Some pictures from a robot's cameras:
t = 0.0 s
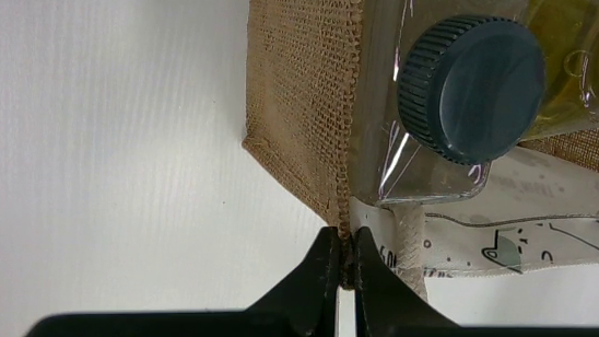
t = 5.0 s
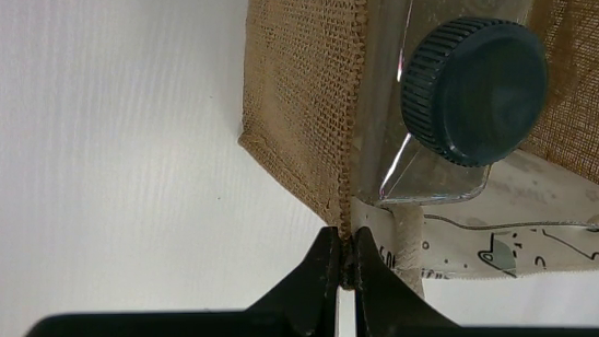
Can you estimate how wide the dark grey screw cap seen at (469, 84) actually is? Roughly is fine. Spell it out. four centimetres
